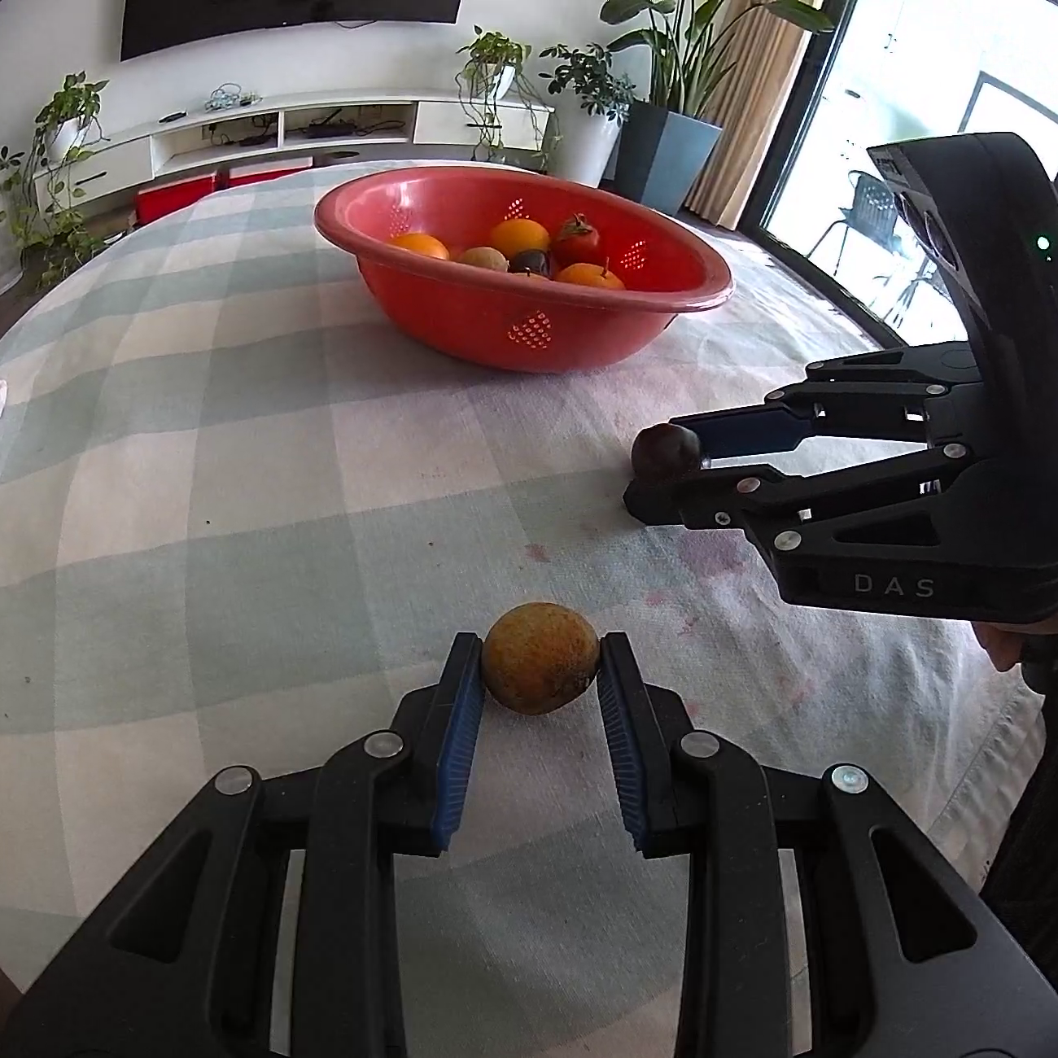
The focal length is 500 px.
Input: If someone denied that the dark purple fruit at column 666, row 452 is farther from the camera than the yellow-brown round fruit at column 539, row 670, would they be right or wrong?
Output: Wrong.
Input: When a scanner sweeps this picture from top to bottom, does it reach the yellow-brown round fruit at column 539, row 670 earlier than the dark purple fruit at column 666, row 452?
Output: No.
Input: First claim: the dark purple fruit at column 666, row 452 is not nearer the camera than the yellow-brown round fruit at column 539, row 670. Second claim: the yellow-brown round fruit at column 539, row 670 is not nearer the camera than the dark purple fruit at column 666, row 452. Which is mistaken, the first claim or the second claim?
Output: The second claim.
